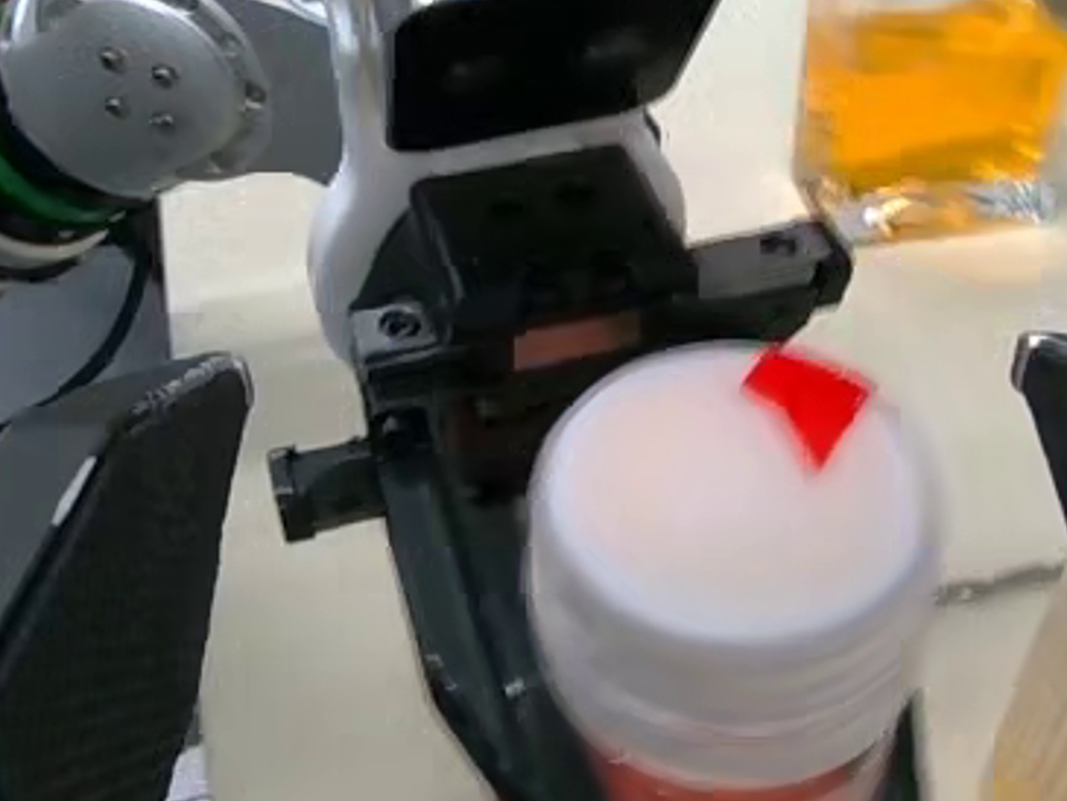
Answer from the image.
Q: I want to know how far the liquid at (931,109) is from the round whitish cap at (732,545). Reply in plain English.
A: approx 34.7cm
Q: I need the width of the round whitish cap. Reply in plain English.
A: Somewhere near 3.5cm.
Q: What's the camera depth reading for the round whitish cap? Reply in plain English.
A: The depth is 9.4cm.
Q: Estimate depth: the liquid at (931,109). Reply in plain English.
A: It's about 40.5cm away.
